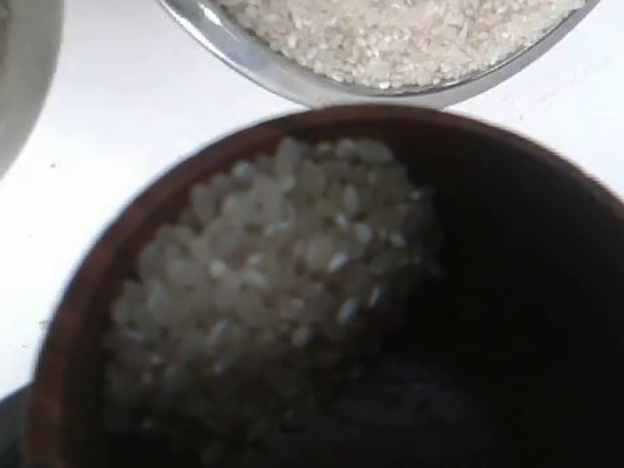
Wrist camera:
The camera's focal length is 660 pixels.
**What's the camera depth reading for the point at (154, 174)? (in cm) No need to be exact.**
roughly 23 centimetres

**I'm wondering how far the point at (128, 22) is from the point at (547, 134). (in cm) No need to be exact.**
roughly 24 centimetres

**Report the depth value at the point at (547, 134). (in cm) No need to be exact.**
roughly 35 centimetres

**Checking: how far is the point at (173, 15) from my camera right now? (in cm) No need to be exact.**
roughly 14 centimetres

**Say the depth of the point at (128, 22). (in cm) No need to be exact.**
roughly 19 centimetres

**What's the depth to the point at (182, 66)? (in cm) No need to be exact.**
roughly 21 centimetres

